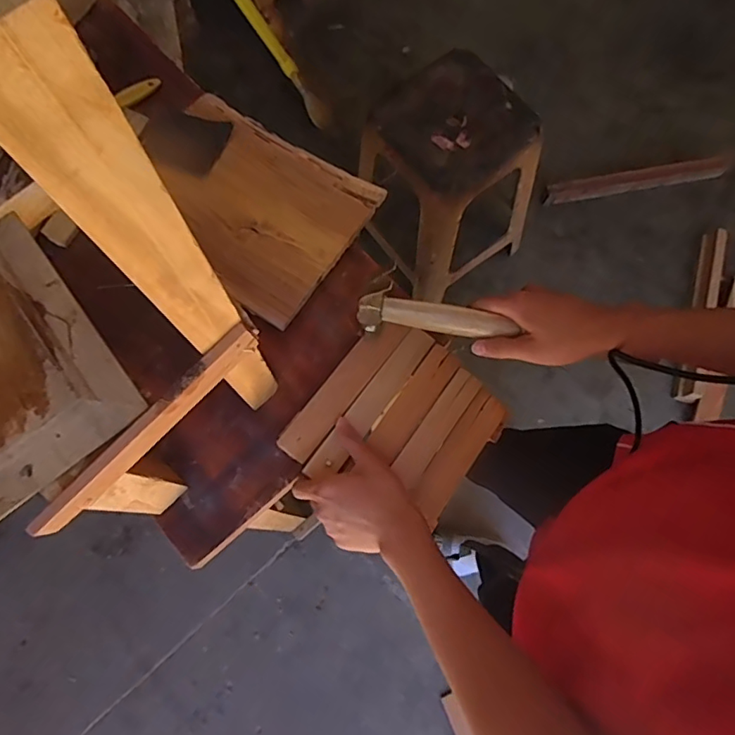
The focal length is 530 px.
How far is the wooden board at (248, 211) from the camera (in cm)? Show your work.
Opposite edges: (140, 134), (336, 264)
Actual size ≈ 30.5 cm
Apparent size = sqrt((336 - 140)^2 + (264 - 134)^2) = 235 px
Distance = focal length * actual size / apparent size = 530 * 30.5 / 235 = 68.8 cm
